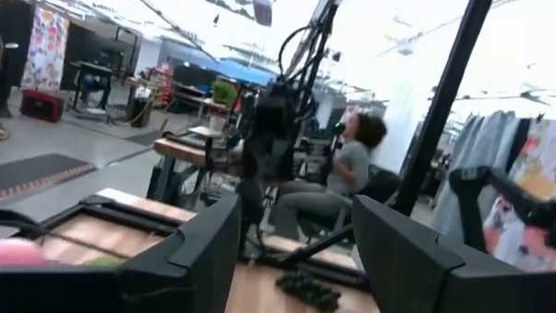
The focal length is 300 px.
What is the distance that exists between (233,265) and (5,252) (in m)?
0.371

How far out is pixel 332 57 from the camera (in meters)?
5.215

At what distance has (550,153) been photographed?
222.1cm

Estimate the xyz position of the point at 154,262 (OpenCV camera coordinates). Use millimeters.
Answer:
(-25, 21, 59)

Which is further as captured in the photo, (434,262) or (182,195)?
(182,195)

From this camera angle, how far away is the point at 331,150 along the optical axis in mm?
469

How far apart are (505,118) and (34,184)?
4.052 metres

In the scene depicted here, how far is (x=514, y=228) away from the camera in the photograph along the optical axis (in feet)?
7.484

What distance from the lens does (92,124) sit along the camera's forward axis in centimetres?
482.8

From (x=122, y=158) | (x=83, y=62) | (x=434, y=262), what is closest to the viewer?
(x=434, y=262)

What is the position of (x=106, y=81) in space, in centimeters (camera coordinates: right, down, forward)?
(-296.3, -130.0, 506.2)

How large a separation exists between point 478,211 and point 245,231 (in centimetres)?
61.4

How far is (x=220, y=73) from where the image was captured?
534.1 centimetres

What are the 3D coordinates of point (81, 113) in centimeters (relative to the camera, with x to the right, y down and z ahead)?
(-327.4, -71.6, 485.2)

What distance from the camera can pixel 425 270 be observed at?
0.064 m

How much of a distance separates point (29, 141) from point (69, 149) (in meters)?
0.394

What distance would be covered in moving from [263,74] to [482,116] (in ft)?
11.604

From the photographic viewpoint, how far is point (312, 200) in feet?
6.929

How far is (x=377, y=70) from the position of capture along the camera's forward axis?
5.230 metres

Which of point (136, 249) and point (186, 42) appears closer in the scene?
point (136, 249)

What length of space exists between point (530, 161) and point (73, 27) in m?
6.366

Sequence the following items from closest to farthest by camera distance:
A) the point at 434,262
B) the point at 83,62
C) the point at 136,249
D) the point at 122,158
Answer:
the point at 434,262 → the point at 136,249 → the point at 122,158 → the point at 83,62

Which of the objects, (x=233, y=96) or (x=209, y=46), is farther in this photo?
(x=209, y=46)
